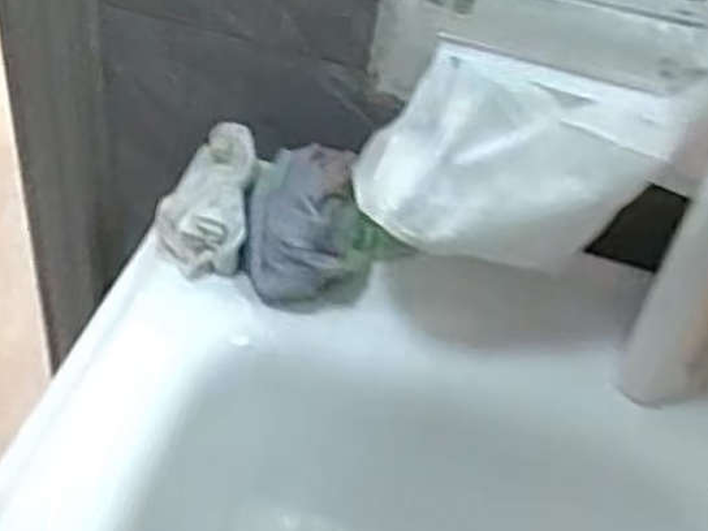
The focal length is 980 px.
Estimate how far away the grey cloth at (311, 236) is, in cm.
64.4
